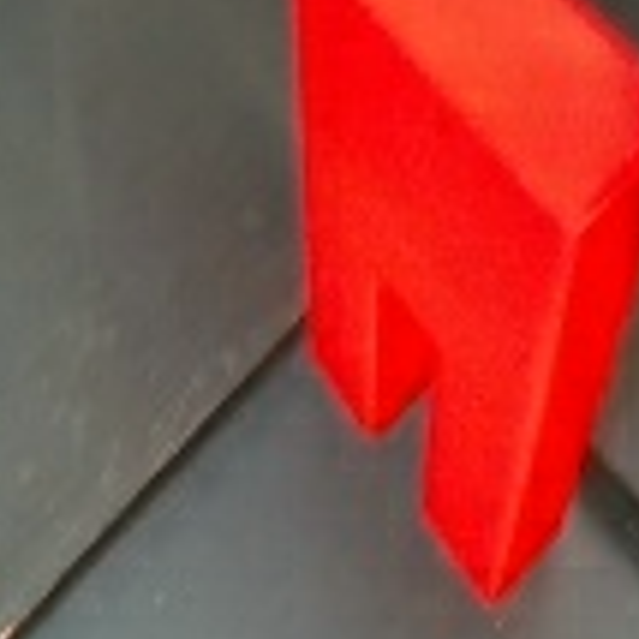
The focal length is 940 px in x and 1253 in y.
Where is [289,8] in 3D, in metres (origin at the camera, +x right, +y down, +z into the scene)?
(-0.007, -0.054, 0.215)

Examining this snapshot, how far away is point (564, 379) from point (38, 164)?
4.26 inches

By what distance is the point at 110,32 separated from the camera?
0.195 meters

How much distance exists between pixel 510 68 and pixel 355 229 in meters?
0.054

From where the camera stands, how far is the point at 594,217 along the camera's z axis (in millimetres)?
119

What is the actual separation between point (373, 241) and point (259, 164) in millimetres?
51

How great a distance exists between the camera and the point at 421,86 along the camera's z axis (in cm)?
13.4

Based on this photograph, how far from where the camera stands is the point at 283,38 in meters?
0.215

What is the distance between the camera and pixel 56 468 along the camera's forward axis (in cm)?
19.8

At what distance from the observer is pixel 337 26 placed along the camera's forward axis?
0.148 metres

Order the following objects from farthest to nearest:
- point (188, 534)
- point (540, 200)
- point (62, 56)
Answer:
1. point (188, 534)
2. point (62, 56)
3. point (540, 200)

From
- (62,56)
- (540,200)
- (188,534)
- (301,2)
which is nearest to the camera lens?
(540,200)

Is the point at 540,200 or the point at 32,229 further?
the point at 32,229

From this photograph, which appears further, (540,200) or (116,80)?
(116,80)

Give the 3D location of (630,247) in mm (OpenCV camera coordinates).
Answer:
(46, -8, 135)

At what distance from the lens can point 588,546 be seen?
8.15 inches

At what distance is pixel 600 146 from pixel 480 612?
0.102 metres

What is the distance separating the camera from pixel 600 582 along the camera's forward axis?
203 millimetres

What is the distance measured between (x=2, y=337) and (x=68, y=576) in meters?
0.041

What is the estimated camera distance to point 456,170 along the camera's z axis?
13.6 centimetres

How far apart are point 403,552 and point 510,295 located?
0.269 ft

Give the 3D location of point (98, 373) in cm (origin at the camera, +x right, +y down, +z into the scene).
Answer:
(-4.5, 0.8, 20.0)

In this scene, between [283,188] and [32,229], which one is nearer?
[32,229]
